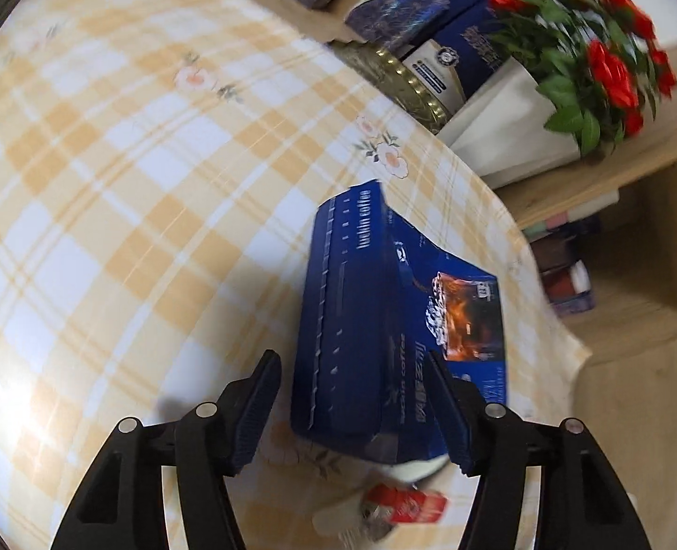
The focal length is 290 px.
camera to the point at 433,54 distance pls
I need it in mm.
419 millimetres
Which is closer to the camera if you compare the point at 383,159 and the point at 387,517?
The point at 387,517
Find which of the point at 197,502 and the point at 356,353 lies farther from the camera.
The point at 356,353
In this picture, how far from the camera is the point at 225,344, in mm?
116 millimetres
Depth of the point at 386,92 from the viewer, in mm?
348 millimetres
Straight-line distance, the point at 197,502 to the point at 386,92, in mm?
445 millimetres
